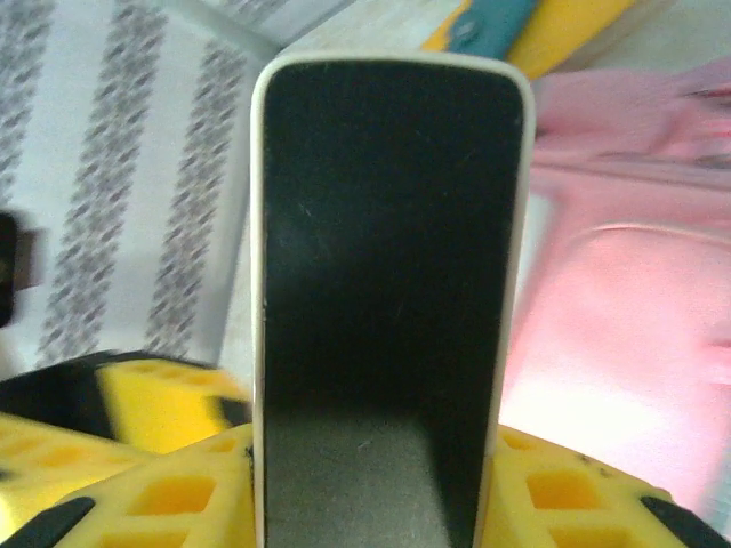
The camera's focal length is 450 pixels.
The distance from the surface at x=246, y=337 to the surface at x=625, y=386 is 0.551 m.
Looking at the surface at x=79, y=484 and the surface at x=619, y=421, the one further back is the surface at x=619, y=421.
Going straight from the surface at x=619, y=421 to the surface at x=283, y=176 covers 0.182 m.
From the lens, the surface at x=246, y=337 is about 0.653 m away.
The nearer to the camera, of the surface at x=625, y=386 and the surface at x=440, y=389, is the surface at x=440, y=389.
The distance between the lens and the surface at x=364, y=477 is 0.075 m.
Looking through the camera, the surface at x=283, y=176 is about 0.067 m away.
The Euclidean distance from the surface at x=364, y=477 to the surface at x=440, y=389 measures 0.020 m.
